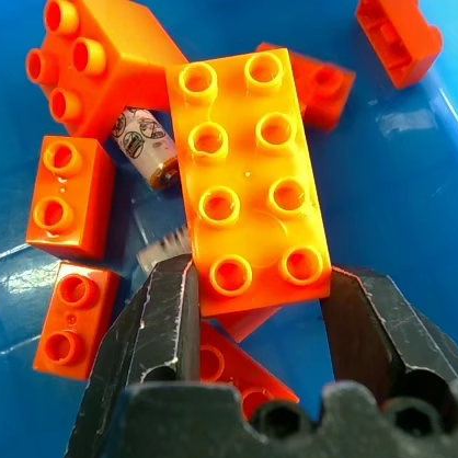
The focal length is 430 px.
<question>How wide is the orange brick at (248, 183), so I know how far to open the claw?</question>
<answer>About 3.0 cm</answer>
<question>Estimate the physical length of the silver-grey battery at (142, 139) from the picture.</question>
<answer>About 2.4 cm</answer>
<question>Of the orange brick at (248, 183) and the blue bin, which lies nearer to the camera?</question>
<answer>The orange brick</answer>
